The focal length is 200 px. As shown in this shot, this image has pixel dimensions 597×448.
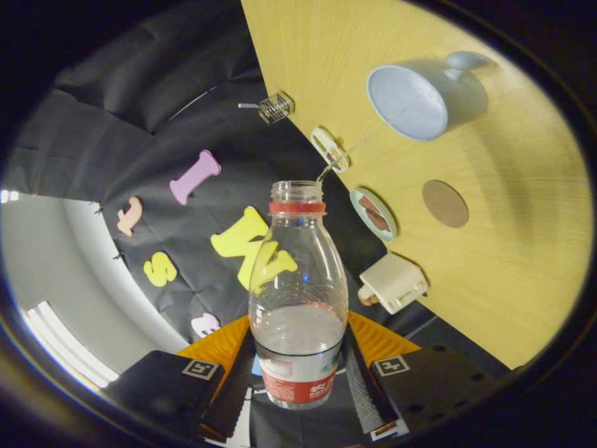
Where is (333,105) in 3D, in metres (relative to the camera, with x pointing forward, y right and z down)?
(0.375, 0.078, -0.302)

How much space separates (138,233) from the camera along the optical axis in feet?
3.007

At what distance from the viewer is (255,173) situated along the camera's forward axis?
2.628ft

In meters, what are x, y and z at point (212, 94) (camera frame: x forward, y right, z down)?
(0.765, -0.429, -0.760)

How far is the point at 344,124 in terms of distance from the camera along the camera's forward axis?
1.337 feet

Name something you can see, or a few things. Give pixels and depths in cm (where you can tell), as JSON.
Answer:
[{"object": "round brown coaster", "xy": [445, 203], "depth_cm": 27.3}, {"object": "white box", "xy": [394, 281], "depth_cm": 50.4}, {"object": "wire clip", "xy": [275, 107]}, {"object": "light blue cup", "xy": [407, 102]}, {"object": "clear plastic bottle", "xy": [298, 292]}, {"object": "thin stream", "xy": [326, 170]}]

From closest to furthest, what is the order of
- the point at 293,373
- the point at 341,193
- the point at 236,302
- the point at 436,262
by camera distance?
the point at 293,373
the point at 436,262
the point at 341,193
the point at 236,302

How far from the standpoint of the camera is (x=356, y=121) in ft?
1.167

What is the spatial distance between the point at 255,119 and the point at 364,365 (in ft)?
3.135

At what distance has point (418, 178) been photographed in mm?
309

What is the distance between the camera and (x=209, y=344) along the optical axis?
0.282 feet

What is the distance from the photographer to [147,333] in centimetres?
111.4

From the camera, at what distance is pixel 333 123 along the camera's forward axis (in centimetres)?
45.1

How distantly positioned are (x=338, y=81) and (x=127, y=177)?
4.085ft

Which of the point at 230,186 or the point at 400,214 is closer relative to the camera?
the point at 400,214

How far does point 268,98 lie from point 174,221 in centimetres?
76.2

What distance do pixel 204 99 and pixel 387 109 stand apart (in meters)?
1.055

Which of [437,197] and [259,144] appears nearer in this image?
[437,197]
